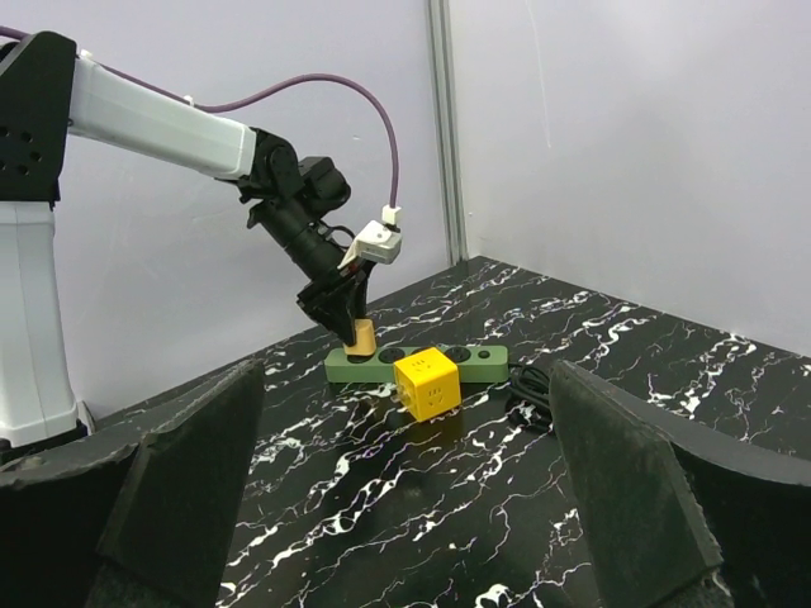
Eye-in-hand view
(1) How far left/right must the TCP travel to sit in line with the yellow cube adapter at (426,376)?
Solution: 0.8 inches right
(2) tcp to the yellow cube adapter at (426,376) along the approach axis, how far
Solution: 9.1 inches
